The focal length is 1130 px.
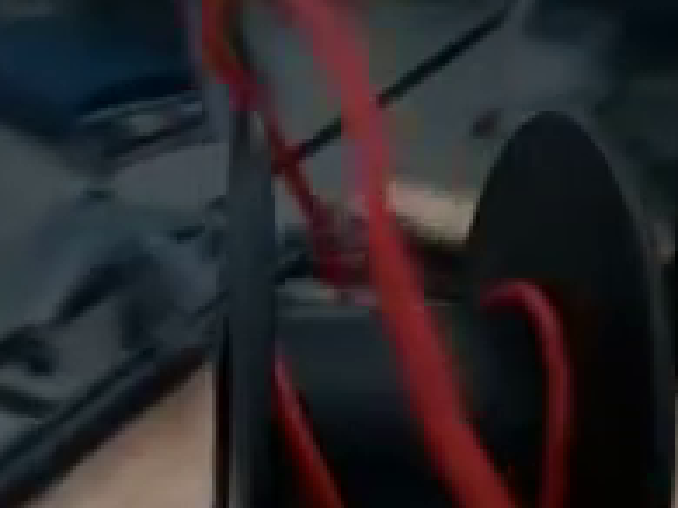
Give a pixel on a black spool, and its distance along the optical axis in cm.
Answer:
[610,384], 12.8 cm

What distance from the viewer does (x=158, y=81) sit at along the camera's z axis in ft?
6.519

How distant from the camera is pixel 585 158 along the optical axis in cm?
14.2

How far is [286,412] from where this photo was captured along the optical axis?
0.111 metres

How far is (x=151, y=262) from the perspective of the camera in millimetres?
2317

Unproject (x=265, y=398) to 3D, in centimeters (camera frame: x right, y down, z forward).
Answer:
(-0.7, 1.3, 10.4)

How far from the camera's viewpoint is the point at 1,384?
77.01 inches

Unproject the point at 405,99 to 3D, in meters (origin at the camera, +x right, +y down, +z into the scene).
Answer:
(0.185, -0.463, 3.595)

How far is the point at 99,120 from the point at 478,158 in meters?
1.440

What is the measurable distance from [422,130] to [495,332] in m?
3.231

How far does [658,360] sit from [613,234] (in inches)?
0.70

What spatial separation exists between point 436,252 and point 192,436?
212mm

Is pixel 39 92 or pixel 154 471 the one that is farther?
pixel 39 92

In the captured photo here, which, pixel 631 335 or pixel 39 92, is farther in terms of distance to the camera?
pixel 39 92

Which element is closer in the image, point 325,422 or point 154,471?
point 325,422

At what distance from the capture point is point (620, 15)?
2902 millimetres

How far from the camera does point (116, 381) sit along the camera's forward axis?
0.492 meters

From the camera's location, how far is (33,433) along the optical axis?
44.2cm
